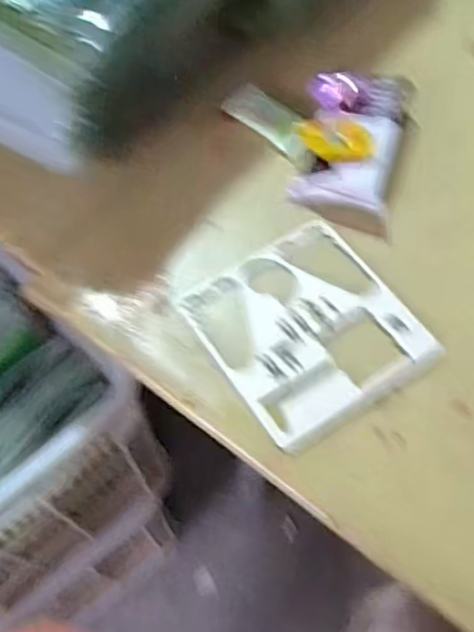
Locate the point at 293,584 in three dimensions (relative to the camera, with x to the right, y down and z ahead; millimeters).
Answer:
(95, 457, 1027)

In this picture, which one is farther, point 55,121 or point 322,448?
point 55,121

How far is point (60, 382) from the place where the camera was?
667 mm

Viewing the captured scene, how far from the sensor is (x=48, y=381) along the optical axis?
2.195ft

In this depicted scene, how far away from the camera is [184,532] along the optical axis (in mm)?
1097

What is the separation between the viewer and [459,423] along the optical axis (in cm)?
42.1

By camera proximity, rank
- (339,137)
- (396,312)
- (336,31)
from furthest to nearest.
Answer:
(336,31) > (339,137) > (396,312)

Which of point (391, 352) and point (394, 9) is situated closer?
point (391, 352)

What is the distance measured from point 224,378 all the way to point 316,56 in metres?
0.392

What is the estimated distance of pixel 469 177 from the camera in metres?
0.544

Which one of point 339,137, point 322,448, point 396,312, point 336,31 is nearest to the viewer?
point 322,448

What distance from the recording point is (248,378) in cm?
43.8

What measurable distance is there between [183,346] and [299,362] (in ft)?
0.280

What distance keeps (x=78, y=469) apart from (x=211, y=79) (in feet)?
1.324

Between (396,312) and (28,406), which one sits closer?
(396,312)

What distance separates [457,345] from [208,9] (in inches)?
15.04

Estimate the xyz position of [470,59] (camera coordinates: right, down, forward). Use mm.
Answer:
(236, -259, 637)

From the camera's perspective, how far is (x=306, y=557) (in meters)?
1.037

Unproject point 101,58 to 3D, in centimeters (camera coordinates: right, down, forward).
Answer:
(-9.6, -18.2, 44.0)

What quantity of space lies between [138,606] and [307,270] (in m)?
0.816

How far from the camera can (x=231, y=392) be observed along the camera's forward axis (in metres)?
0.432

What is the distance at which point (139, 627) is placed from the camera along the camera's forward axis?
103.2 cm

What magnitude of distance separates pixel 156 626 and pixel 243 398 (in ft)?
2.582
